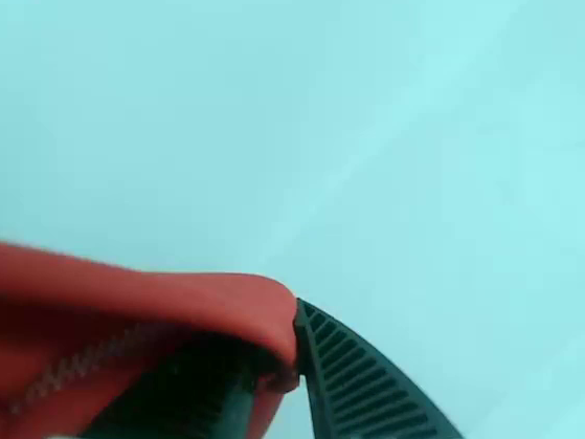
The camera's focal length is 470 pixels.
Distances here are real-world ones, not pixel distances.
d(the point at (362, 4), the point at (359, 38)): 2.7 centimetres.
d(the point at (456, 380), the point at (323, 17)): 32.7 centimetres.
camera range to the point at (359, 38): 39.2 centimetres.
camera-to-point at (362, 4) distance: 39.1 centimetres.
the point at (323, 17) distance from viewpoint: 38.8 centimetres.
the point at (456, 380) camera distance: 40.2 centimetres.
